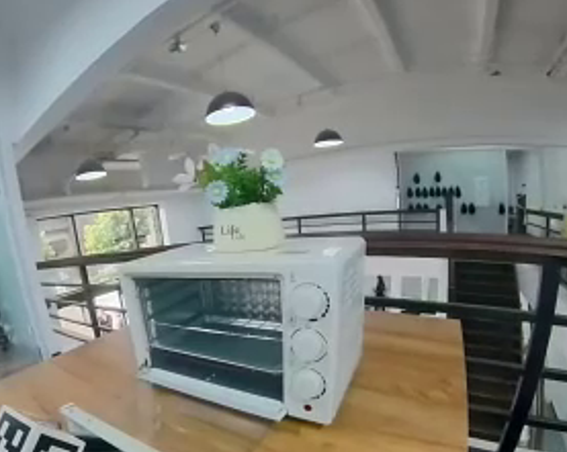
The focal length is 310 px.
Distance of point x=377, y=62 relative to point x=412, y=340?
(1) 10.1 m
(2) 5.2 m
-> 2
Please report the distance between the lens and point x=258, y=68.
(1) 4.7 m
(2) 7.1 m
(3) 3.1 m
-> 1
Under 2 m from the camera, point x=377, y=62?
(1) Yes
(2) No
-> 2
If I'm looking through this camera, how far away is point x=193, y=344?
(1) 1.5 m
(2) 0.6 m
(3) 0.9 m
-> 2
Distance from camera to point x=86, y=48: does it exceed 3.5 m?
(1) No
(2) Yes
-> 1
depth of point x=428, y=203
(1) 17.7 m
(2) 10.2 m
(3) 5.9 m
(4) 3.4 m
-> 3
